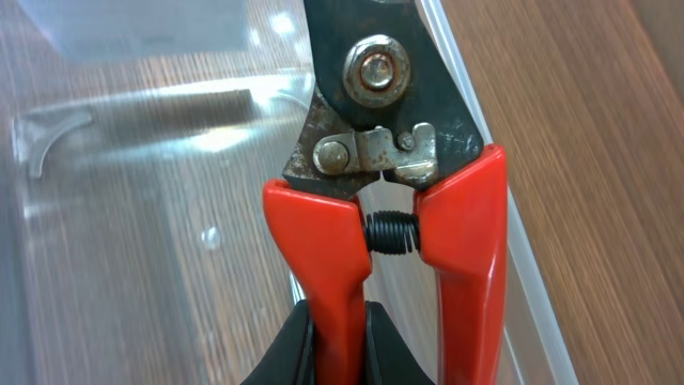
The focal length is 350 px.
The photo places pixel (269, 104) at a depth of 198 millimetres.
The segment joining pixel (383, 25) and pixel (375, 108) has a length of 16 millimetres.
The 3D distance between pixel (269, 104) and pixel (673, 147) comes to 305 millimetres.
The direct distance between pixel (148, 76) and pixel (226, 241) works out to 99 millimetres.
